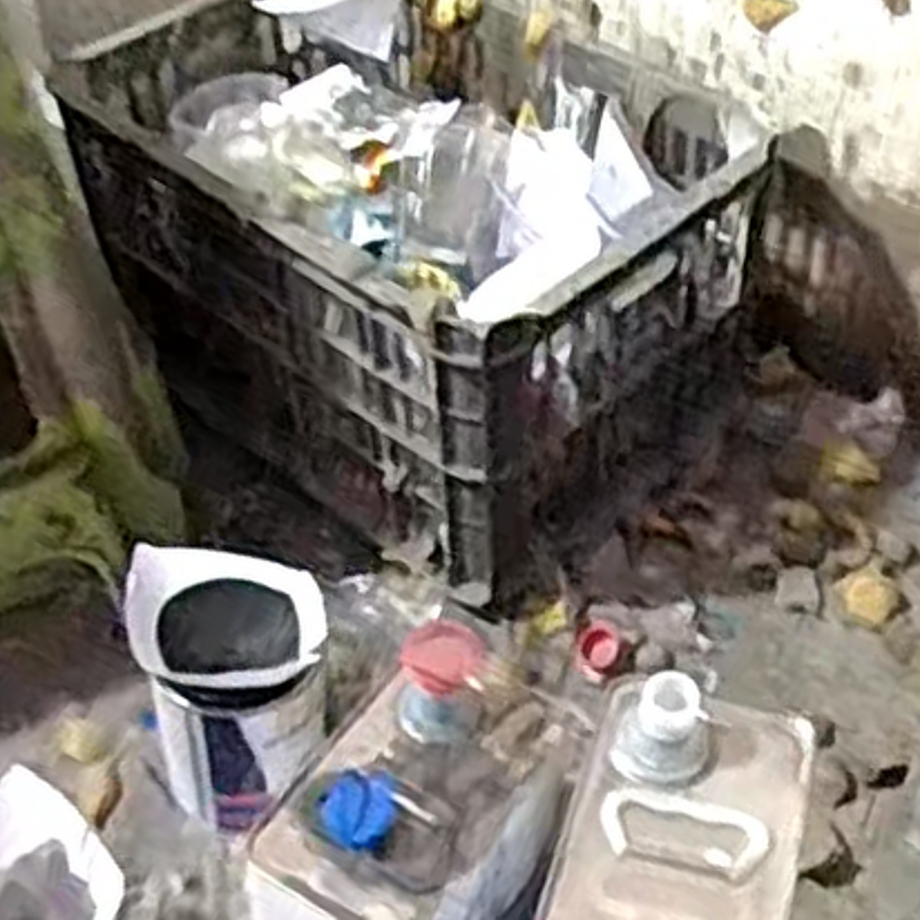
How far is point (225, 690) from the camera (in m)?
0.871
